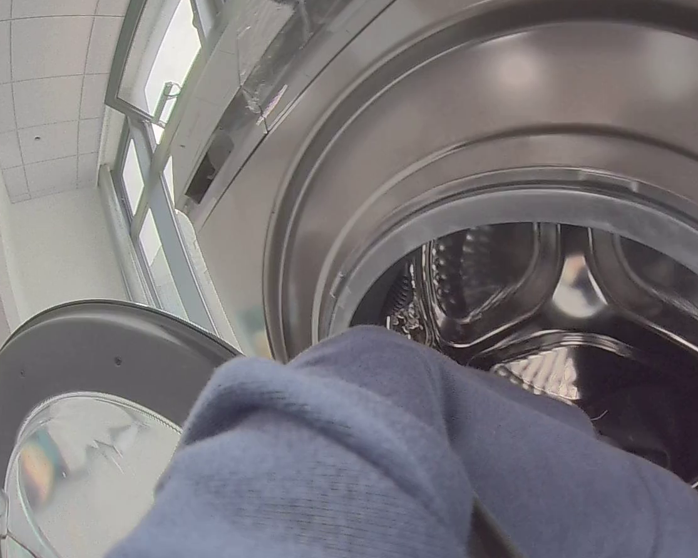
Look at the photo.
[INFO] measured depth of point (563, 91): 3.8 inches
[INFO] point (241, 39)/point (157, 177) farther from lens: point (157, 177)
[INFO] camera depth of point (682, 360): 10.2 inches
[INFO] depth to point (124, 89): 85.4 inches
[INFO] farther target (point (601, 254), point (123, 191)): point (123, 191)
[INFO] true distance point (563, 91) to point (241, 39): 8.7 inches
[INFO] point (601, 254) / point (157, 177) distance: 116.1 inches
